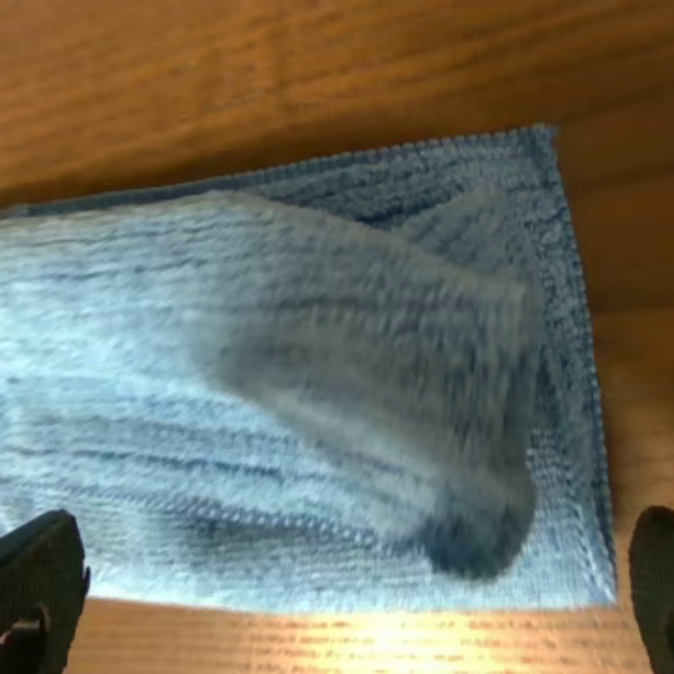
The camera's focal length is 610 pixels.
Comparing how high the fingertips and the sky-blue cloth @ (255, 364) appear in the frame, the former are lower.
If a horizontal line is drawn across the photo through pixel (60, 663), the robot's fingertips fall above it.
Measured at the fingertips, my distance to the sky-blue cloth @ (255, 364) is 5.0 cm.
